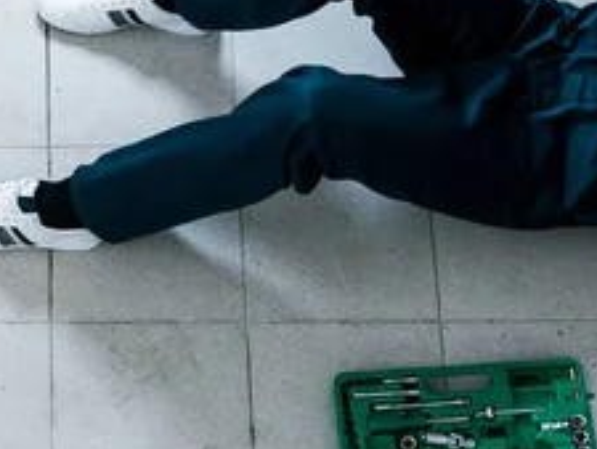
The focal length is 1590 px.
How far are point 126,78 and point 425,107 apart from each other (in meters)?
0.64

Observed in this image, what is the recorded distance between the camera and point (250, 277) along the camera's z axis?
2675mm

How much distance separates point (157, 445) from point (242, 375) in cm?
18

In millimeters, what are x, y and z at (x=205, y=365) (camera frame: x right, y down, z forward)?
(-153, 232, 2617)

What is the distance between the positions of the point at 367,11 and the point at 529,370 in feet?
2.14

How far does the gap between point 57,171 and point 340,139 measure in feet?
1.89

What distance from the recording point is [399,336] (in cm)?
268

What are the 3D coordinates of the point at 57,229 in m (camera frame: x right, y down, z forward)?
(-0.39, 0.01, 2.57)

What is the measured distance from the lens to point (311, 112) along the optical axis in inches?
93.6

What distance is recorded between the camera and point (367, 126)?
7.76 feet

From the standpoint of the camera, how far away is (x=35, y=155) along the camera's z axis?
2704 millimetres

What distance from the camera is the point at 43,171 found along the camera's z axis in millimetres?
2697

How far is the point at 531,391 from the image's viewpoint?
266 centimetres

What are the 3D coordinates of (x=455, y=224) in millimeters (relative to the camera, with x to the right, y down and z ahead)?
(264, 1, 2763)

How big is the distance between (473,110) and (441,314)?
0.47 metres

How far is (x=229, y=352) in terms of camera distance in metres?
2.63

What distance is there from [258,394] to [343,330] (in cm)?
18

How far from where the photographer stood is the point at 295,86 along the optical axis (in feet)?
7.91
